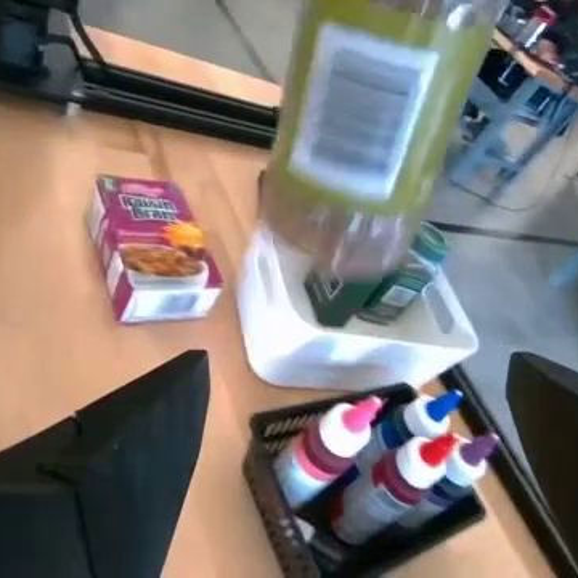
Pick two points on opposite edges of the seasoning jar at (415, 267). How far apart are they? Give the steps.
Real size ≈ 10.9 cm
Edge pixels: (376, 321), (442, 232)
Size in pixels = sqrt((442 - 376)^2 + (321 - 232)^2) = 111 px
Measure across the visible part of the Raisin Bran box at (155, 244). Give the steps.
Real size ≈ 8.2 cm
Edge pixels: (102, 260), (202, 231)
Size in pixels = sqrt((202 - 102)^2 + (260 - 231)^2) = 104 px
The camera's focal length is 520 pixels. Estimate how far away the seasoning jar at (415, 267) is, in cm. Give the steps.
Distance = focal length * real size / size in pixels = 520 * 10.9 / 111 = 51.1 cm
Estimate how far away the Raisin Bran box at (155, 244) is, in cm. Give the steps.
Distance = focal length * real size / size in pixels = 520 * 8.2 / 104 = 41.0 cm
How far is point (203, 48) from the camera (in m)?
2.902
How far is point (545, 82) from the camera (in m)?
3.142
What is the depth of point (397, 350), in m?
0.415
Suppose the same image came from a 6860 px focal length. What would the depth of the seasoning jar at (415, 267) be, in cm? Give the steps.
Distance = focal length * real size / size in pixels = 6860 * 10.9 / 111 = 673.6 cm
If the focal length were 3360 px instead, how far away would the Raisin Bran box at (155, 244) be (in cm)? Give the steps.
Distance = focal length * real size / size in pixels = 3360 * 8.2 / 104 = 264.9 cm
